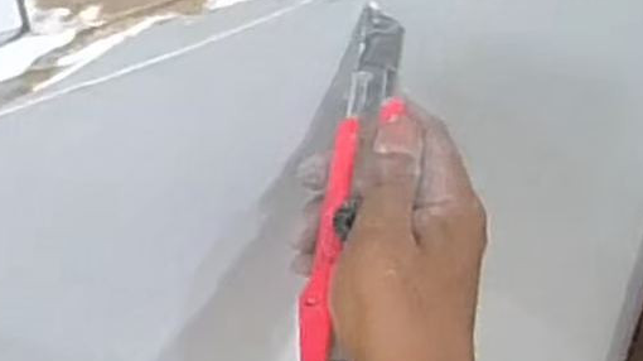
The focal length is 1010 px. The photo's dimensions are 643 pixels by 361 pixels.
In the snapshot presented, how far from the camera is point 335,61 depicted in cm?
45.3

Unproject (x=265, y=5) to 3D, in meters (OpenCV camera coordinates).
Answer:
(-0.023, -0.071, 0.409)

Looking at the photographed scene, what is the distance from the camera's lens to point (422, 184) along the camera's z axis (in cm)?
43.7

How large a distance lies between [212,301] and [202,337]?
0.030m

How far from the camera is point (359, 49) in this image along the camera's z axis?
445 mm

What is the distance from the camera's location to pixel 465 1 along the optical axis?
1.581ft

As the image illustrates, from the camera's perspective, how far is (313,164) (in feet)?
1.514

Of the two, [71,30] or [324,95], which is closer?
[71,30]

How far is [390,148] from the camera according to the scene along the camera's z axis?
1.444ft

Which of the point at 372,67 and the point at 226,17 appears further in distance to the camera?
the point at 372,67

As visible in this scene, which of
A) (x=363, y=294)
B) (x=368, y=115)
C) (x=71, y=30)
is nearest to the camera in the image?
(x=71, y=30)

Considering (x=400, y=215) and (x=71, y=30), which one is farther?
(x=400, y=215)

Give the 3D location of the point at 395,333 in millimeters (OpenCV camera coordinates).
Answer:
(29, 61, 403)

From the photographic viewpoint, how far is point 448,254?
41.7 cm

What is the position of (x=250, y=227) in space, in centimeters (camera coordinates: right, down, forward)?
(-3.5, 2.3, 49.0)

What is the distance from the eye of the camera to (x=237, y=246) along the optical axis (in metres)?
0.494

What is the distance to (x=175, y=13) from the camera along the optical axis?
38.7cm

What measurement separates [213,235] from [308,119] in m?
0.077

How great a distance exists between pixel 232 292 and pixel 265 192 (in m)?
0.066

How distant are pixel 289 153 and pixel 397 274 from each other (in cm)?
9.5

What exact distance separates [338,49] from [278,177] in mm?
69

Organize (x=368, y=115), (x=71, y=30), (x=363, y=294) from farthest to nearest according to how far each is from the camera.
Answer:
1. (x=368, y=115)
2. (x=363, y=294)
3. (x=71, y=30)

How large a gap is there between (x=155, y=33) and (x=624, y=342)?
55.4cm
